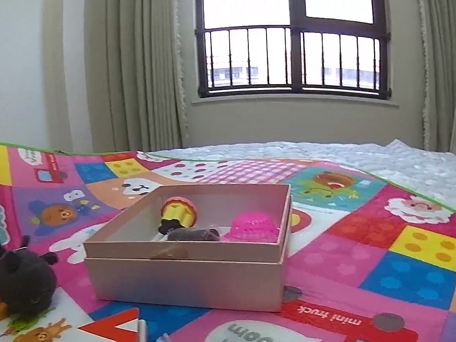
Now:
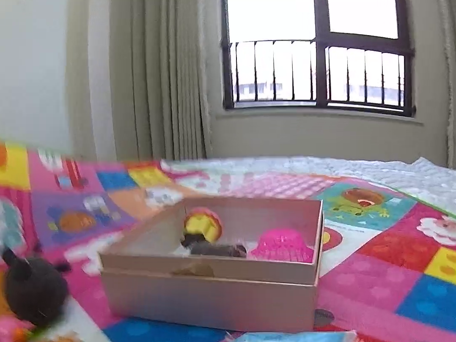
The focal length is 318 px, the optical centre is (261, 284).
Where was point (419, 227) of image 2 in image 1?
[387, 207]
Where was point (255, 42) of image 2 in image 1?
[229, 28]
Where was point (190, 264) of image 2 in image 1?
[167, 249]
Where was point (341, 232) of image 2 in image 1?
[310, 214]
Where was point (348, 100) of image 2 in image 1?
[323, 84]
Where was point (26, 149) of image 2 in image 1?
[6, 146]
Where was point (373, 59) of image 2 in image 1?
[348, 43]
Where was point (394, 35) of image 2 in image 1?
[370, 19]
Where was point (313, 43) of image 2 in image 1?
[288, 28]
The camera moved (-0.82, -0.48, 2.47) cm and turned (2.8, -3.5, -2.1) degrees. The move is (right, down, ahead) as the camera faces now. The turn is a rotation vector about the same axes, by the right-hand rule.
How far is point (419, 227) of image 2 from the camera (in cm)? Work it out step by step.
Match in image 1: (387, 207)
Lens distortion: too large to triangulate
Depth by eye ≈ 47.2 cm
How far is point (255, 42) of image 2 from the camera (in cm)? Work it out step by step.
Match in image 1: (229, 28)
Lens distortion: too large to triangulate
Depth by eye ≈ 176.4 cm
